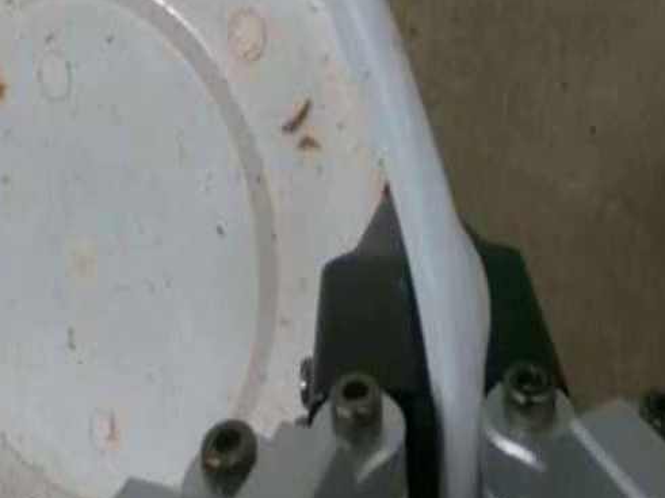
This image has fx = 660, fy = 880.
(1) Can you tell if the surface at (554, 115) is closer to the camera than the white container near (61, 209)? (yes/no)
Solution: No.
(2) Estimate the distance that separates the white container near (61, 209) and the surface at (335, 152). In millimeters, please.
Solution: Approximately 83 millimetres.
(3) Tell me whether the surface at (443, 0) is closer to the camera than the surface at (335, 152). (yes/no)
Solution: No.
